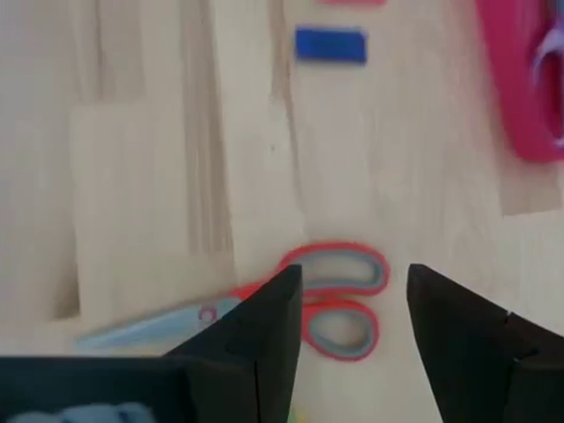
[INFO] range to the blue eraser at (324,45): 10 in.
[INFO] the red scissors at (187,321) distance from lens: 9 in.
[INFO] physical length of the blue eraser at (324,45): 2 in.
